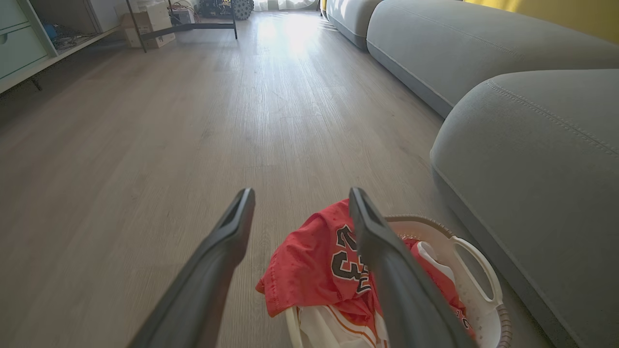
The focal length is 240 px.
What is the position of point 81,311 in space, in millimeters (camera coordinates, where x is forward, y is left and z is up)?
(448, 453, -291)

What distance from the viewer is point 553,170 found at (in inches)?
13.35

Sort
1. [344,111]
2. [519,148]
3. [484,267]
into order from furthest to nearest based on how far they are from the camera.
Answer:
[344,111]
[519,148]
[484,267]

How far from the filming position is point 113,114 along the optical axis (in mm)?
1046

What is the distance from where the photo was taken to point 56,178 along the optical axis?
73.5 cm

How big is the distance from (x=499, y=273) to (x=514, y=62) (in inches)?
22.90

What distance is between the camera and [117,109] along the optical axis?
1081 millimetres

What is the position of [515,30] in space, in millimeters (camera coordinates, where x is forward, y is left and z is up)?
(722, -671, 442)

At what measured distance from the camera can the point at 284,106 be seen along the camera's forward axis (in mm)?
1097

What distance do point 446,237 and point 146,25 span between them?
225.1cm

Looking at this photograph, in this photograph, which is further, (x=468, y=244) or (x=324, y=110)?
(x=324, y=110)

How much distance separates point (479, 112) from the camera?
46.4cm

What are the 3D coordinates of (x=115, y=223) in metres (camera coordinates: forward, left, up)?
(0.608, 0.506, -0.150)

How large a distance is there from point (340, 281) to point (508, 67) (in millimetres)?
765

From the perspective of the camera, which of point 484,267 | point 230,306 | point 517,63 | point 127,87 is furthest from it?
point 127,87

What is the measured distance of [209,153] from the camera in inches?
32.65

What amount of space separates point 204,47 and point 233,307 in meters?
1.982

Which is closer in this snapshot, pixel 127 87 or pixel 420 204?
pixel 420 204

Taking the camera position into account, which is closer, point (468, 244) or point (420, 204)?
point (468, 244)

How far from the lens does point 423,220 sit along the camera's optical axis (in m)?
0.427

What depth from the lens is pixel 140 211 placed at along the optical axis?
636 mm

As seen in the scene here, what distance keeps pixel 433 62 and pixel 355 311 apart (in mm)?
971

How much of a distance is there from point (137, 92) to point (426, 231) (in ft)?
4.781
